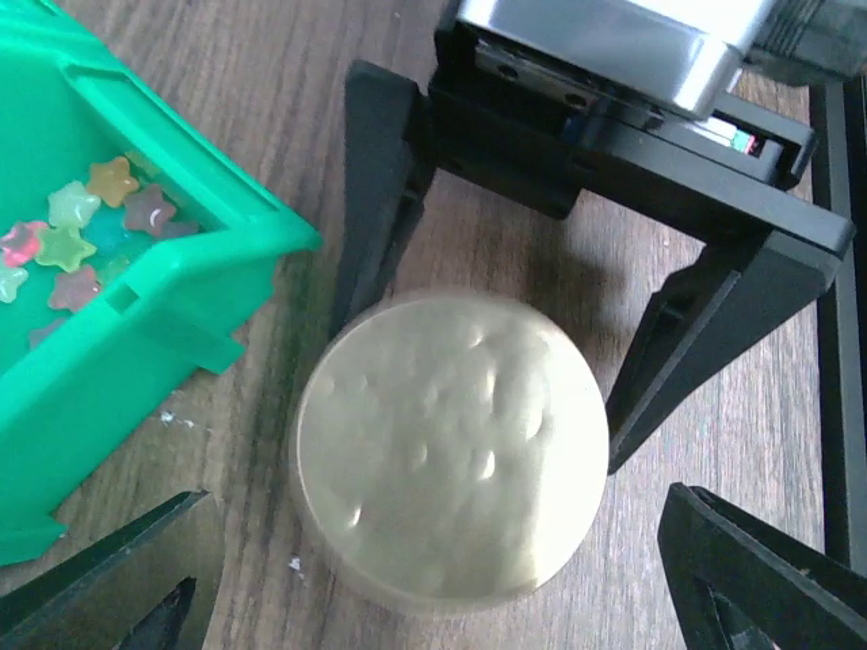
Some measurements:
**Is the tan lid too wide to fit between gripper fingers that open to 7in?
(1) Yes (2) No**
2

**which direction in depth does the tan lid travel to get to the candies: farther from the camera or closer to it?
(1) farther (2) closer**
1

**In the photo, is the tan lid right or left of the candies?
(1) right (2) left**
1

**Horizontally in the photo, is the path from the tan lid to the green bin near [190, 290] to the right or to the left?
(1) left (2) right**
1

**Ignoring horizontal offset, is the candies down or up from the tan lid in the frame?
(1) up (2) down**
1

